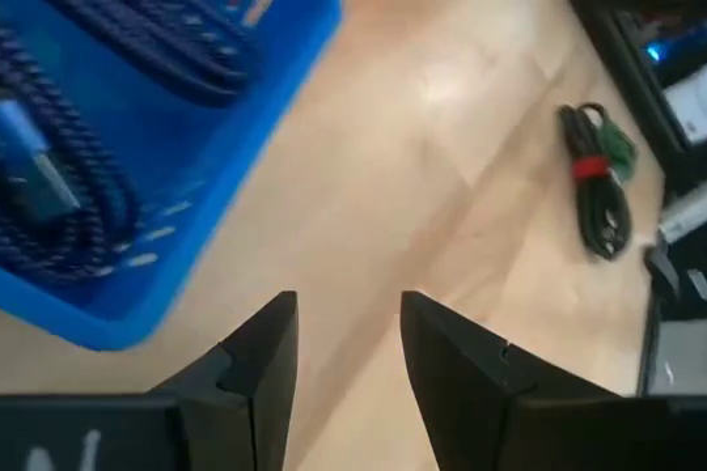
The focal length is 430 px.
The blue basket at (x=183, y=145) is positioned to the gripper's left.
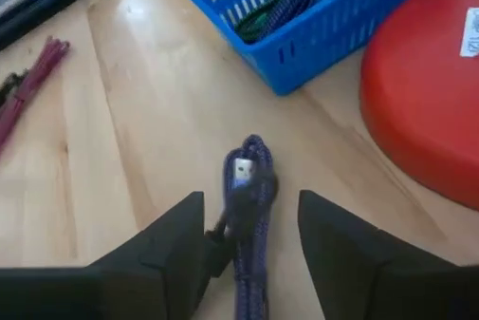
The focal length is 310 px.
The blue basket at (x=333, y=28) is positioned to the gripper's right.
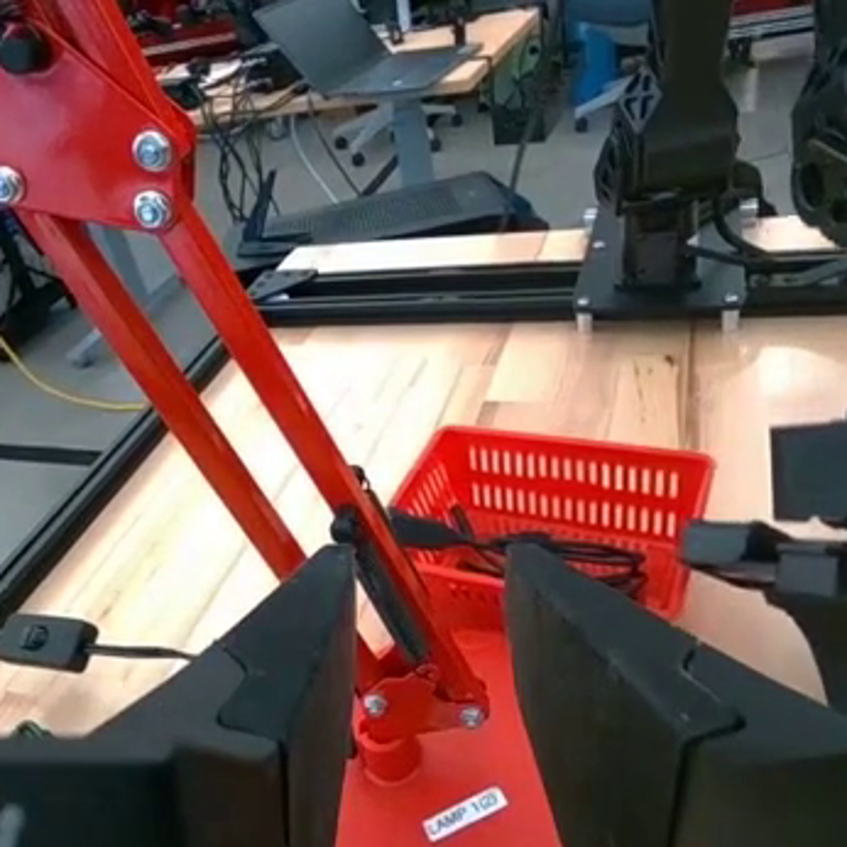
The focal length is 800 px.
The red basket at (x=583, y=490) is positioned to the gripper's right.
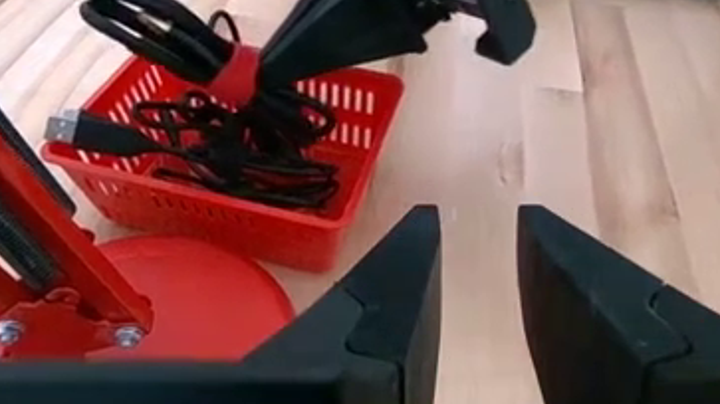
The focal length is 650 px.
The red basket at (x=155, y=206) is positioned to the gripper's left.
